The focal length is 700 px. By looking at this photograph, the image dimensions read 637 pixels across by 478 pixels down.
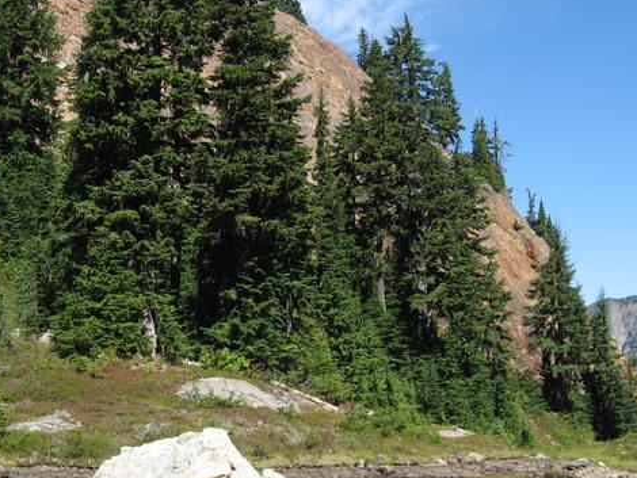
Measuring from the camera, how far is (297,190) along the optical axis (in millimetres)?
40428

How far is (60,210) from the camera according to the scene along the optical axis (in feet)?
133

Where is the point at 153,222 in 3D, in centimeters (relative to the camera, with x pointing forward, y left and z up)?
(3647, 848, 80)

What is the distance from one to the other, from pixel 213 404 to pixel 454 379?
77.6ft

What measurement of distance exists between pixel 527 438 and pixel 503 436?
3405 millimetres

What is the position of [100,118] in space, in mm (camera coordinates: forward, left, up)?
(39049, 11848, 6528)

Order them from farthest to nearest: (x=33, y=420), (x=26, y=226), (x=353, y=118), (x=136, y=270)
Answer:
(x=353, y=118) > (x=26, y=226) > (x=136, y=270) > (x=33, y=420)

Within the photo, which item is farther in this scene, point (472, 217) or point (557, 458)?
point (472, 217)

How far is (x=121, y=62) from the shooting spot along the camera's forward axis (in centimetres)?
3847

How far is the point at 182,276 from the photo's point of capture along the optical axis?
42286 millimetres

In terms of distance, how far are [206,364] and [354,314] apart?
15.3 metres

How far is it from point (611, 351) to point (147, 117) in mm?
51739

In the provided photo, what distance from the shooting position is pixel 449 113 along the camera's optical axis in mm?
70931

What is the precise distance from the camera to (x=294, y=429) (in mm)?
30735

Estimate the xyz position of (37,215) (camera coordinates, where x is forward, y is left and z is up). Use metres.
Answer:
(49.17, 19.45, 1.54)

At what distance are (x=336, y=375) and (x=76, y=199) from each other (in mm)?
17699

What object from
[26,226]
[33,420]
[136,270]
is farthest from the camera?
[26,226]

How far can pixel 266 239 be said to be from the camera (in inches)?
1550

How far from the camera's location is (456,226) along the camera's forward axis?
2258 inches

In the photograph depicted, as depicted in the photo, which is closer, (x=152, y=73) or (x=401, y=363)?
(x=152, y=73)

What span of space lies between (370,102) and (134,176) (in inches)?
1111

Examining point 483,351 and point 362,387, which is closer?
point 362,387

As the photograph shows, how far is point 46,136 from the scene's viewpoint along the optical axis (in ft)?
194
